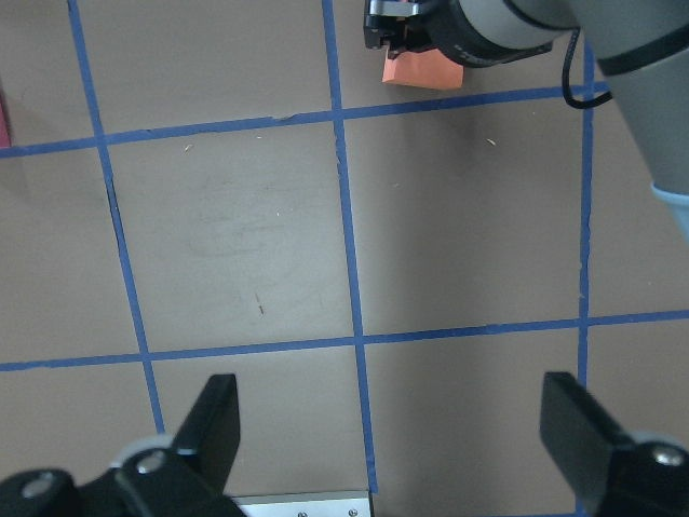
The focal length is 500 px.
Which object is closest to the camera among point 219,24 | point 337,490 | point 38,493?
point 38,493

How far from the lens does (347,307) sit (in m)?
0.528

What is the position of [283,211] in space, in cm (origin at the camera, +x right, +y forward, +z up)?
(-6.2, 51.0, 4.8)

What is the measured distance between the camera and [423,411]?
1.796ft

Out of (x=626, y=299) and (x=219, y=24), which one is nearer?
(x=219, y=24)

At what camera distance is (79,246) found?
526mm

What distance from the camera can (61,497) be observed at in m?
0.090

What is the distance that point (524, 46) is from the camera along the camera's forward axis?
24.8 cm

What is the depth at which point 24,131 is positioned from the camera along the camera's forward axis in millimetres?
504

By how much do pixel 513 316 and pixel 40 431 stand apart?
0.544 meters

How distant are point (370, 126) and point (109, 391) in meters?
0.406

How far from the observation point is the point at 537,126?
0.484 metres

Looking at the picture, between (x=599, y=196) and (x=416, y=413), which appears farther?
(x=416, y=413)

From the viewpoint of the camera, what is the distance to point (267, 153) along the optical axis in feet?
1.637

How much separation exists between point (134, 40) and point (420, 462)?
1.744 ft

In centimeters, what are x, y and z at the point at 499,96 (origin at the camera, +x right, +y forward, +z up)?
(14.9, 48.0, 15.6)

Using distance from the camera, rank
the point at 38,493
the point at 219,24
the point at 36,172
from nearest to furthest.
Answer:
1. the point at 38,493
2. the point at 219,24
3. the point at 36,172

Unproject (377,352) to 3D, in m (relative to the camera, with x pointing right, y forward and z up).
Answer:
(0.035, 0.536, -0.101)

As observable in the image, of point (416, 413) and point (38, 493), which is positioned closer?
point (38, 493)

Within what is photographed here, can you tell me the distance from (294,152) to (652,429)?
1.592ft

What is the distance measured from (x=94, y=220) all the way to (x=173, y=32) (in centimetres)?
20.5

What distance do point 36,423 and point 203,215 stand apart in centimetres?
31.6

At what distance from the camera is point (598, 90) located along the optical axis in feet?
1.550
